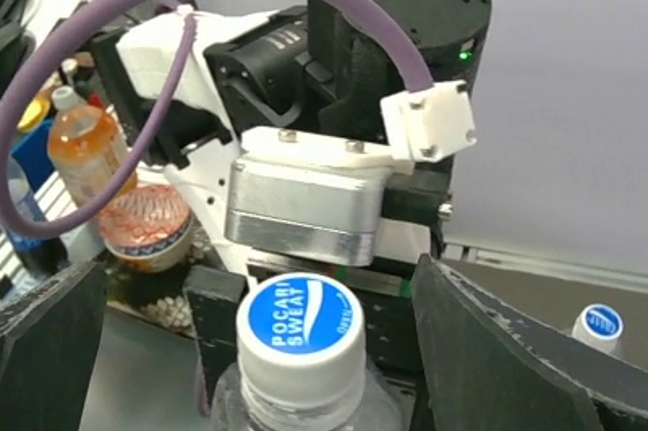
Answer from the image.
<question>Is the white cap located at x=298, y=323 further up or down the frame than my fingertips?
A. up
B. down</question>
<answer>B</answer>
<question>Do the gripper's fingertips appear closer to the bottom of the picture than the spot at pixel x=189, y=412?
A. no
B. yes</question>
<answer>A</answer>
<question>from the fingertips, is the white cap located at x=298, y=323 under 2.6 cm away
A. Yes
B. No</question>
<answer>A</answer>
